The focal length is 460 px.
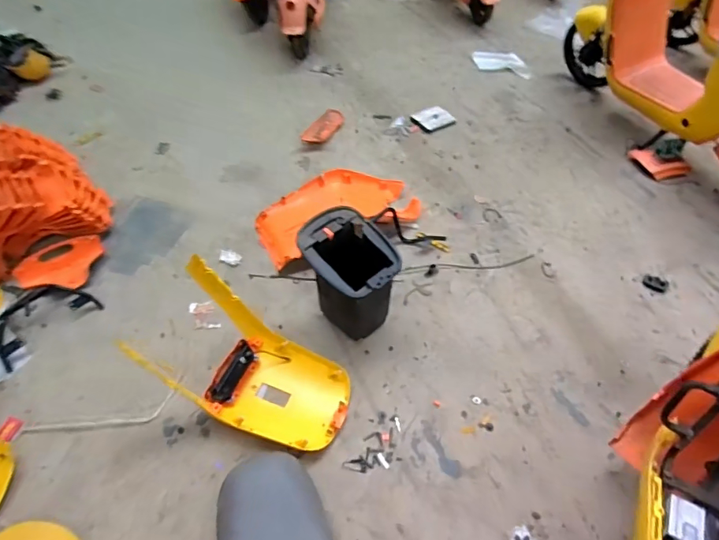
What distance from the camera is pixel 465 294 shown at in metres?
1.664

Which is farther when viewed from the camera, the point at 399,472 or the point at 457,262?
the point at 457,262

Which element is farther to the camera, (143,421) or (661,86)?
(661,86)

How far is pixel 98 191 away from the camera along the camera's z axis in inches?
70.88

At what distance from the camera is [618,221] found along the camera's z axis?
194.3 centimetres

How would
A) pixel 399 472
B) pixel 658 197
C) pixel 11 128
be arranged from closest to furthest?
1. pixel 399 472
2. pixel 11 128
3. pixel 658 197

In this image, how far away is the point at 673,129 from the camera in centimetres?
209.4

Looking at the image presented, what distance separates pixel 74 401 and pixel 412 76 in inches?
86.09

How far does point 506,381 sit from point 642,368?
476mm

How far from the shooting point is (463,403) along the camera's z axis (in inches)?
55.57

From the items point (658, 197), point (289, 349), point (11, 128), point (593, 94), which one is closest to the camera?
point (289, 349)

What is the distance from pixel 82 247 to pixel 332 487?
114.6 centimetres

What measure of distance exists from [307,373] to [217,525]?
1.515 ft

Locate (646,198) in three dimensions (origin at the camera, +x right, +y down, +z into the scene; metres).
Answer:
(1.233, -0.308, 2.026)

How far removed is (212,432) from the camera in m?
1.307

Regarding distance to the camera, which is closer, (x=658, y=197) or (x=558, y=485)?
(x=558, y=485)

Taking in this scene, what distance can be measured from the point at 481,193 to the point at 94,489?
5.543 feet

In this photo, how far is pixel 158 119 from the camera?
2.006 meters

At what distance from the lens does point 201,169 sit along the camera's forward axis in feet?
6.139

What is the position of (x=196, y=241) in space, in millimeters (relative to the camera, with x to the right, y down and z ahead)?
(-613, -106, 1731)

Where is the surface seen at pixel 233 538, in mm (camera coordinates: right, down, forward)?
(-305, 649, 1115)

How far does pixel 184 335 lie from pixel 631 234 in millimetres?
1745

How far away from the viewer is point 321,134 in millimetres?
2174
